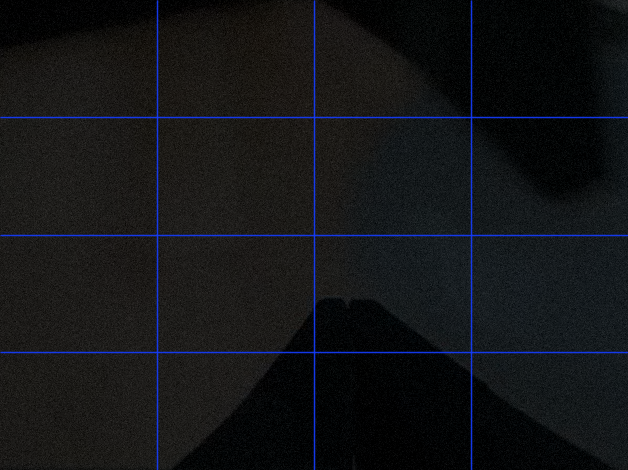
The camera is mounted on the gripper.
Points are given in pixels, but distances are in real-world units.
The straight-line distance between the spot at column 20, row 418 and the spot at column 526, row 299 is 22.9 cm.
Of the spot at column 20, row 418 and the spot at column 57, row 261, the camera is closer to the spot at column 20, row 418.
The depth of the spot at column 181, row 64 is 44.8 cm.
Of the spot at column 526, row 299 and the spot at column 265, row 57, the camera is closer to the spot at column 526, row 299.
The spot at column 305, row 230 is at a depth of 34.8 cm.
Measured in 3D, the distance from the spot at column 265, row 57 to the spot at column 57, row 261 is 18.9 cm.
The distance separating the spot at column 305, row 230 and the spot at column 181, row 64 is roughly 17.2 cm.
